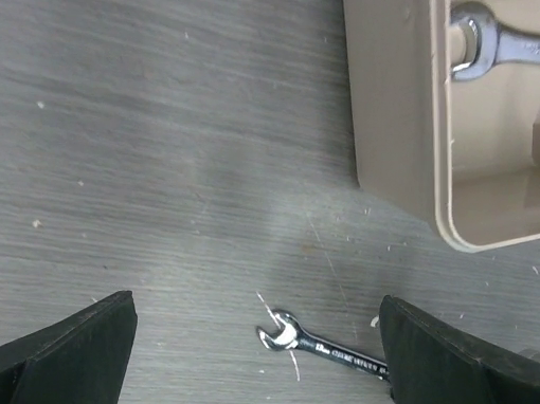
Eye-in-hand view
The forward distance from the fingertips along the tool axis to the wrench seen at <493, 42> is 198 mm.
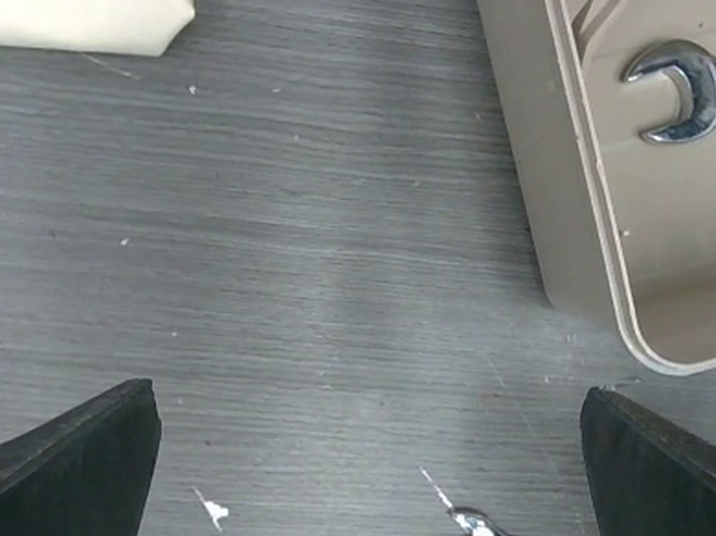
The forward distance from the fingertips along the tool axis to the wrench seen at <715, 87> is 218 mm.
